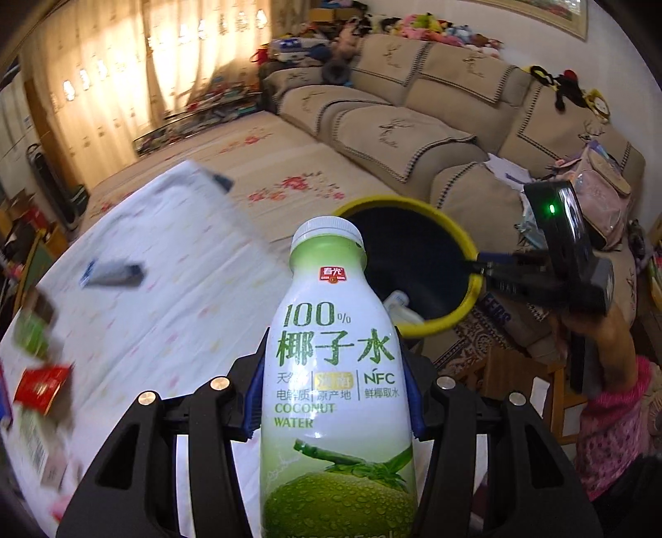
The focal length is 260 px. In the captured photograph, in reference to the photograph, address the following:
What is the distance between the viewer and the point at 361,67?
1.525 metres

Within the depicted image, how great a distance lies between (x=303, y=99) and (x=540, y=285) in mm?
1786

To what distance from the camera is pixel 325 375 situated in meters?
0.073

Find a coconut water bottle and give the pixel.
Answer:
(335,373)

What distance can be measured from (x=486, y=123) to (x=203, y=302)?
4.916 ft

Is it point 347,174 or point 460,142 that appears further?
point 347,174

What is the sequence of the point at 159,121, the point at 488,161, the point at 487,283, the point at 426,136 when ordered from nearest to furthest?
the point at 487,283 → the point at 488,161 → the point at 426,136 → the point at 159,121

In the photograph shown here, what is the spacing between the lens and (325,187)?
3.899 ft

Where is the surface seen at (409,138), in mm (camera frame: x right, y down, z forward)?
(353, -587, 974)

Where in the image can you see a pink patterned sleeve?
[612, 418]

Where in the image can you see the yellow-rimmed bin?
[472,253]

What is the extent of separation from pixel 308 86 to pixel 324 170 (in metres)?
0.872

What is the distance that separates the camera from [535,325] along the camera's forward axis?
73.2 cm

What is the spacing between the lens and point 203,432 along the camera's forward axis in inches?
2.08

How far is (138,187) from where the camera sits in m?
1.322

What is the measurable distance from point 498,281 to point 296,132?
1.775 metres

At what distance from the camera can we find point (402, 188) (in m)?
1.079

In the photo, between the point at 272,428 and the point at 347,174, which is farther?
the point at 347,174

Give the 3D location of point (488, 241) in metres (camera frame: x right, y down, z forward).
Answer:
(0.566, -0.110, 0.778)

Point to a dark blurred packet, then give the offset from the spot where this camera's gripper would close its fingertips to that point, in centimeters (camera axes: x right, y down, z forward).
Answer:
[114,275], offset (-27.1, -3.0, 10.6)

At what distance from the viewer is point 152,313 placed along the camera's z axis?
22.0 centimetres

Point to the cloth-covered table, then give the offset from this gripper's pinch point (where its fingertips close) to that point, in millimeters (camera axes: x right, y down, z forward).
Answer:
(174, 298), offset (-163, -7, 101)

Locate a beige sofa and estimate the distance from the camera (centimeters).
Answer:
[414, 124], 103.6 centimeters
